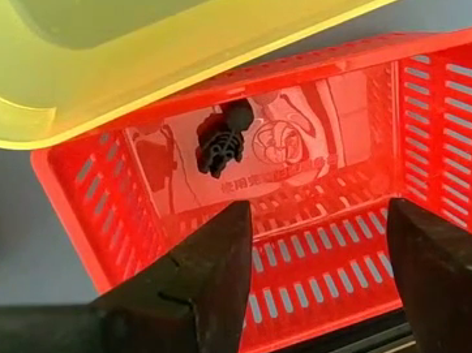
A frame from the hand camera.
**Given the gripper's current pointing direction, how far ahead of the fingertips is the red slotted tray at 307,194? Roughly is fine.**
4 inches ahead.

